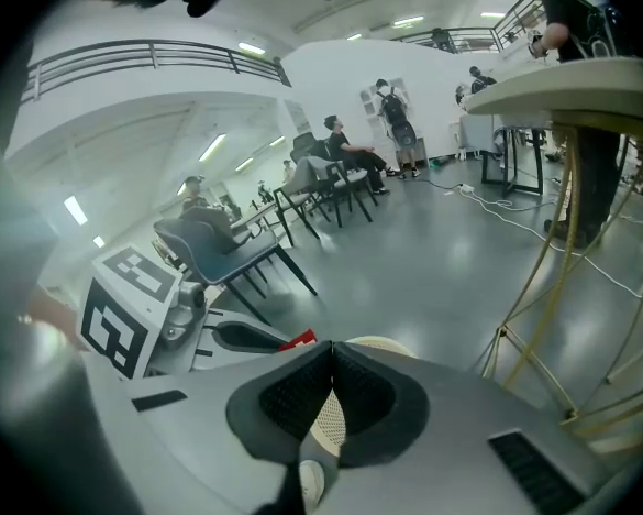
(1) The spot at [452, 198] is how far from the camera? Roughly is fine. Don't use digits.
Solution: One hundred thirty-nine centimetres
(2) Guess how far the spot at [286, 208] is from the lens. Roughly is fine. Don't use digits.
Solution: One hundred eighty-one centimetres
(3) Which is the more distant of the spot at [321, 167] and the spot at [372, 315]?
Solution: The spot at [321, 167]
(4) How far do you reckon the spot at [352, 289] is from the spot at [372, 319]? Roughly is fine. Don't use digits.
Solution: Twenty-seven centimetres
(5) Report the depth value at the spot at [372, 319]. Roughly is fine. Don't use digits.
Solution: Seventy-six centimetres
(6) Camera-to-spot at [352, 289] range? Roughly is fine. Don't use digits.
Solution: One hundred centimetres
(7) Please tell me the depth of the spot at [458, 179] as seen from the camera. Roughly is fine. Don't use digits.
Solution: One hundred seventy-two centimetres
